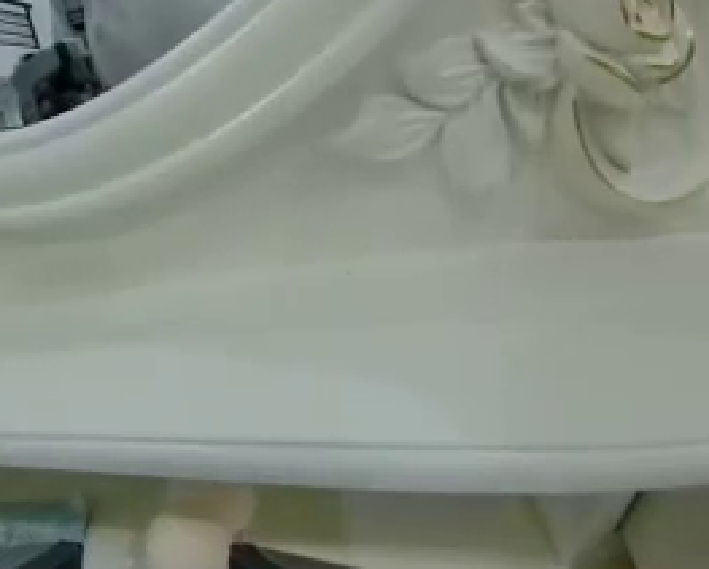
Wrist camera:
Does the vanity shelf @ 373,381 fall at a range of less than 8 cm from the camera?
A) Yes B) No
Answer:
B
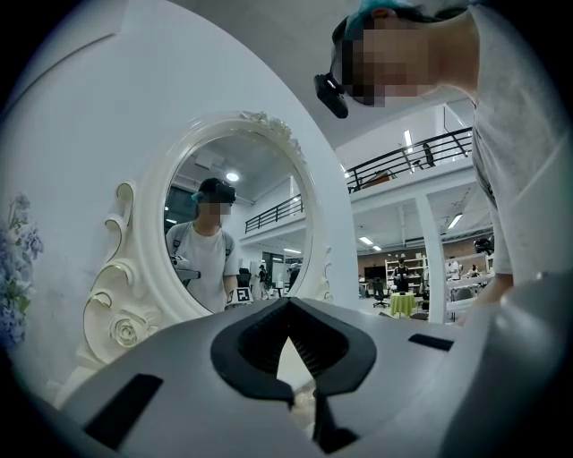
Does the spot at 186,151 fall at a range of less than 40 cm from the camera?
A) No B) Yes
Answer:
B
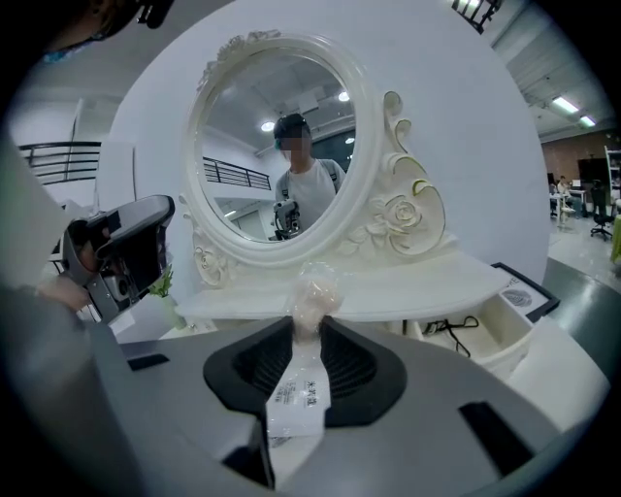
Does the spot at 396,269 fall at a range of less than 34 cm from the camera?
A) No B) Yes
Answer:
B
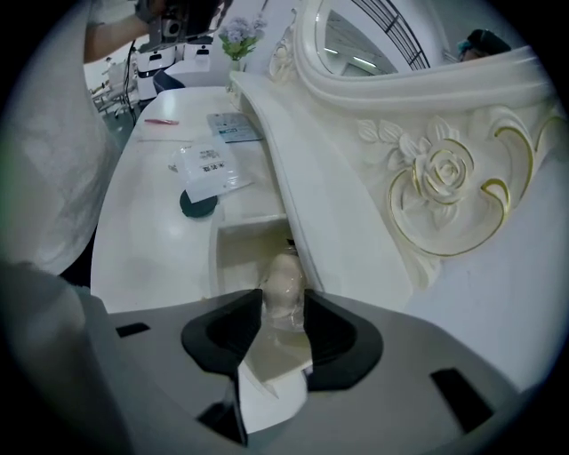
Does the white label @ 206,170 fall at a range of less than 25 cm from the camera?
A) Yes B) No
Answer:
A
